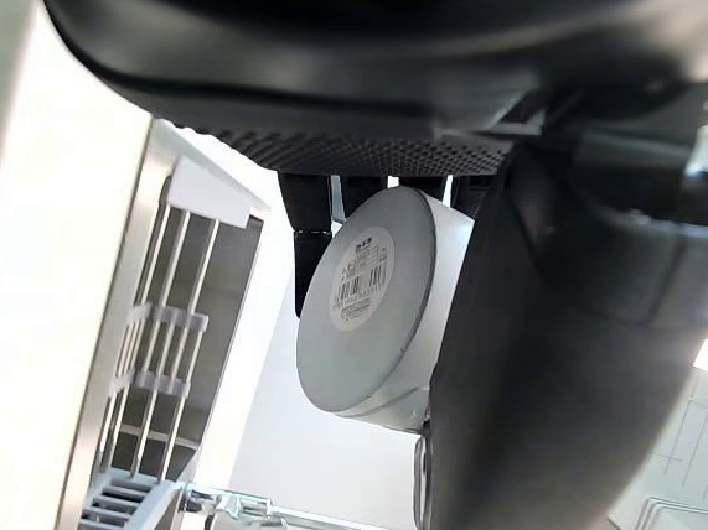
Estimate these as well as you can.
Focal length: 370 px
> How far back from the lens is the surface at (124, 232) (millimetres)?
213
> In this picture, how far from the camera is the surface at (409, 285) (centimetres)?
8.8
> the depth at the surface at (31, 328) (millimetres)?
162
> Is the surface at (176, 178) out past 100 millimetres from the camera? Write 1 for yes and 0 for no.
1
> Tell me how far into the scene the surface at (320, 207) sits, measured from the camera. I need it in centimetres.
14.3
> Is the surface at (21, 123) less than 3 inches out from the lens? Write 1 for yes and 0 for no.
0
